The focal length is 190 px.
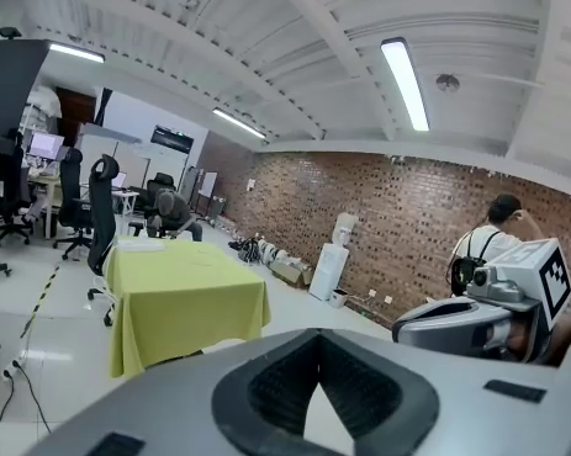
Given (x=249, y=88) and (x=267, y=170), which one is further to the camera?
(x=267, y=170)

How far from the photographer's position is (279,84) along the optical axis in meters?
2.50

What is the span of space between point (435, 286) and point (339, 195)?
2019 millimetres

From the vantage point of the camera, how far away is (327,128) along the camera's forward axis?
133.88 inches

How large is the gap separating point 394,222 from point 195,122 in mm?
4609

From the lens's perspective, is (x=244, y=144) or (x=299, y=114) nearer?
(x=299, y=114)

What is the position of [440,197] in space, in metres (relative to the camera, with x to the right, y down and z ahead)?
(1.987, -0.430, 1.907)

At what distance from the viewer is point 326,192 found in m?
3.24

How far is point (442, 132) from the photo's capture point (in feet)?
6.42

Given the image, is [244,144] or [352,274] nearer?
[352,274]

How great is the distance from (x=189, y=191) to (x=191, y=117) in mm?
4418

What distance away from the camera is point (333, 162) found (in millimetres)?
3244

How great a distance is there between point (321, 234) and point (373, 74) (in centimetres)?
244.9

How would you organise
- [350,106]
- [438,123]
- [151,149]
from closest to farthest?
[438,123] < [350,106] < [151,149]

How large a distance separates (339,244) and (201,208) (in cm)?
558.2

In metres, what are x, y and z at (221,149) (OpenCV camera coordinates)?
(-2.562, -3.075, 7.071)

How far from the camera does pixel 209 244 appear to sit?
1.23 metres

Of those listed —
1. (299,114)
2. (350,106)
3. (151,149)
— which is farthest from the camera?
(151,149)

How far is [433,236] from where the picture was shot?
1914mm

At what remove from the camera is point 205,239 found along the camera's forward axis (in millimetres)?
4090

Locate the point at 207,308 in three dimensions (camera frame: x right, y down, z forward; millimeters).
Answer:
(-327, 326, 714)

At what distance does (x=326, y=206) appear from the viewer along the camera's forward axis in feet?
10.46

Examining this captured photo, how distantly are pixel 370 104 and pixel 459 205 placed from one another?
1854mm
